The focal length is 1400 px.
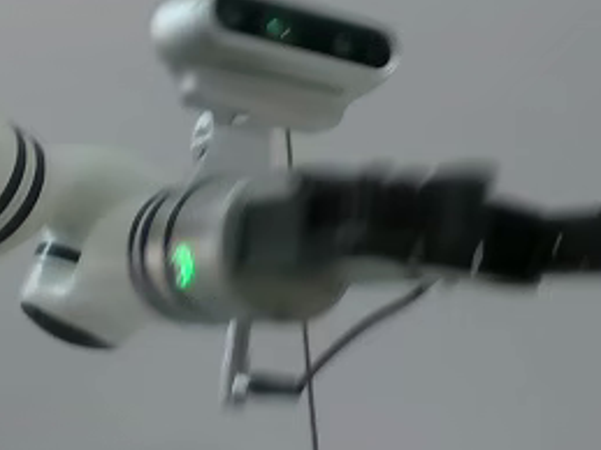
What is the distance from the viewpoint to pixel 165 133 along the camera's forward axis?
84.2 cm

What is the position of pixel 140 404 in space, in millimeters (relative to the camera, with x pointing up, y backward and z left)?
(-109, -849, 97)

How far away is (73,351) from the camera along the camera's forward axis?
0.841m

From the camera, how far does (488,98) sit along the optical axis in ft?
2.866

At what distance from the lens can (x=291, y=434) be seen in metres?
0.865

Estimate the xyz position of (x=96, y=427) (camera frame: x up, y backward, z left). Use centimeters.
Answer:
(-12.2, -84.5, 12.3)

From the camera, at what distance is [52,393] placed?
0.840m

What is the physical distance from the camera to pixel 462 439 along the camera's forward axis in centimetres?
88.3

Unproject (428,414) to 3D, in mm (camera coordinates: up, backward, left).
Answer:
(-119, -879, -80)

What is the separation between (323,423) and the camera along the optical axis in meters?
0.870

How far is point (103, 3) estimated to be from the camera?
833 millimetres

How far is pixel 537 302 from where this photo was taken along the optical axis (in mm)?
887
